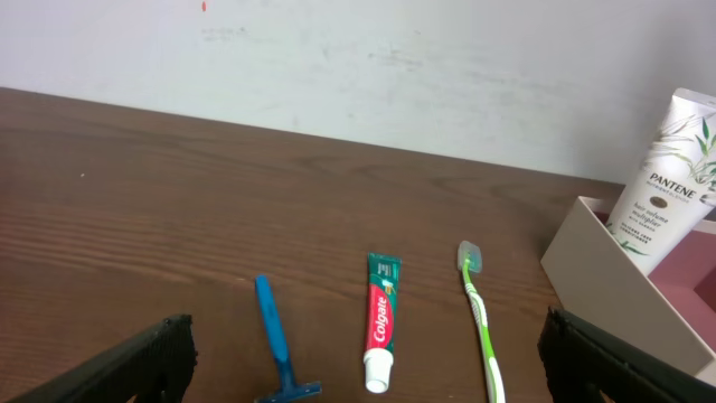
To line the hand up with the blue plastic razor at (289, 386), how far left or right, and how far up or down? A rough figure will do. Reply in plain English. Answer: 5 centimeters left and 15 centimeters down in the gripper's own frame.
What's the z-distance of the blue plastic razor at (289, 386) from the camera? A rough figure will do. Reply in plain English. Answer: Somewhere near 24 centimeters.
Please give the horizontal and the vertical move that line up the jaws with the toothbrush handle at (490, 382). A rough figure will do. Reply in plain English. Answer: Shift it 10 centimeters right and 17 centimeters down.
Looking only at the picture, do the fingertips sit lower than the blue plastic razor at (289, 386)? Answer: No.
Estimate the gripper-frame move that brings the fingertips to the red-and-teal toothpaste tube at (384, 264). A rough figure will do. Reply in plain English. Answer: Measured from the fingertips in gripper coordinates, the red-and-teal toothpaste tube at (384, 264) lies 2 centimeters right, 14 centimeters down and 22 centimeters forward.
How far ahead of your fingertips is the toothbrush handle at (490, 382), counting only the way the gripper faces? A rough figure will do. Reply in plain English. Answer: Estimated 11 centimeters.
